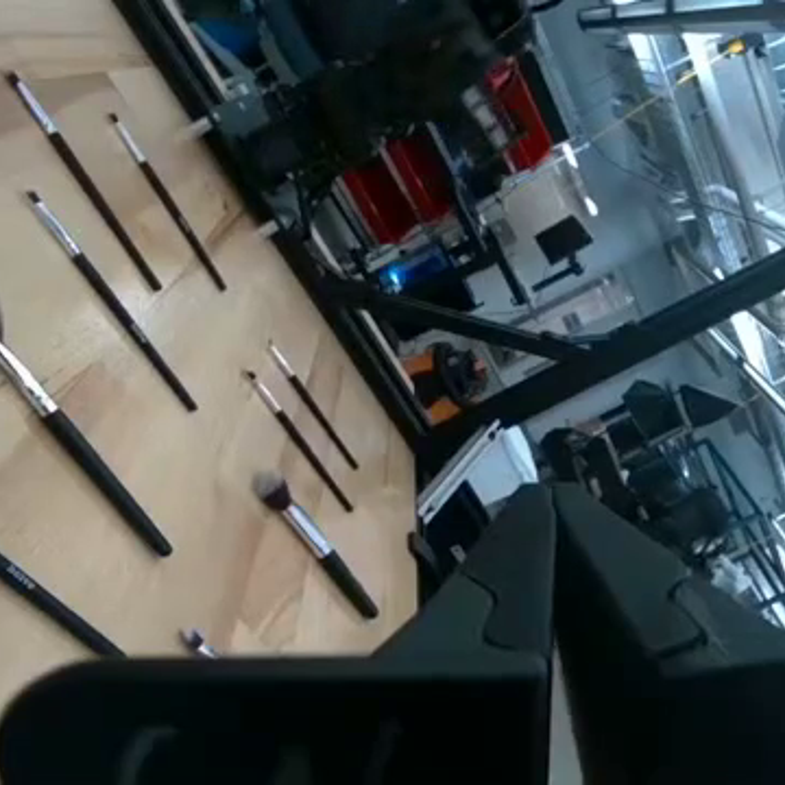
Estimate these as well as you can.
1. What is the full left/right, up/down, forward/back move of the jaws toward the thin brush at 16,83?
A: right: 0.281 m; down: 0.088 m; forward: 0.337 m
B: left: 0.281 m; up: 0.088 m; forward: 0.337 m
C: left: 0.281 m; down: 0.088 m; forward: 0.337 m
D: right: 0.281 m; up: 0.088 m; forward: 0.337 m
B: left: 0.281 m; up: 0.088 m; forward: 0.337 m
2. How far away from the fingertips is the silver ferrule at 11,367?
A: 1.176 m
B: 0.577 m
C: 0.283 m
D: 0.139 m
C: 0.283 m
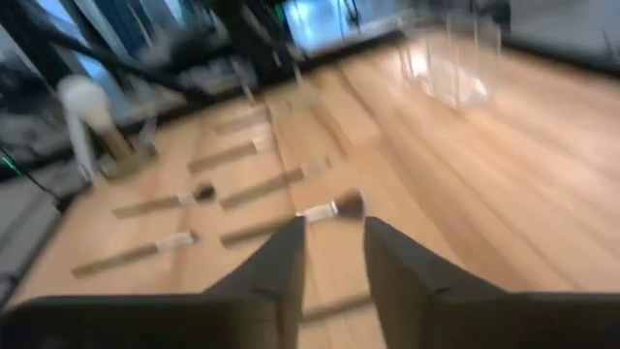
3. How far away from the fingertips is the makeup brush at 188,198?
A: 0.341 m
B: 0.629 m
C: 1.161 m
A: 0.341 m
